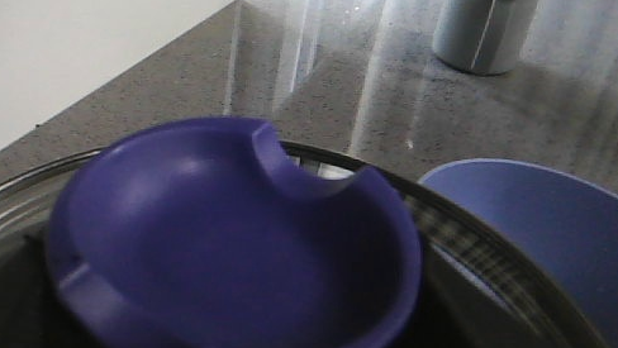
[INFO] the light blue bowl @ <574, 227> distance along gripper axis (millimeters): 221
[INFO] gripper lateral delta to the light blue bowl @ <574, 227> (millimeters; count right as positive): +206
